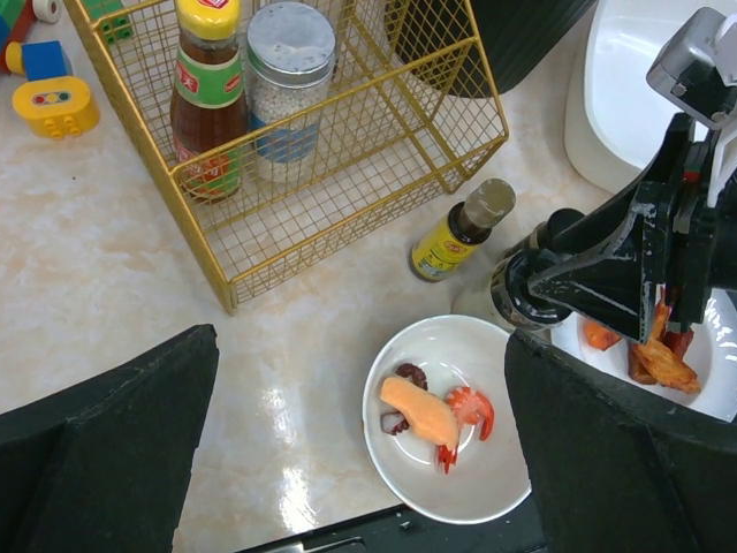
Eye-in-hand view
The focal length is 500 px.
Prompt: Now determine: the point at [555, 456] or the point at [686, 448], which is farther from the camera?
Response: Probably the point at [555, 456].

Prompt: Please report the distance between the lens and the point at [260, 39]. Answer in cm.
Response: Depth: 30.3 cm.

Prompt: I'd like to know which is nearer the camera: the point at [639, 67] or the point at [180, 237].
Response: The nearer one is the point at [180, 237].

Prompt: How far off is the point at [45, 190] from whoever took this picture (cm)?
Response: 43.3 cm, roughly.

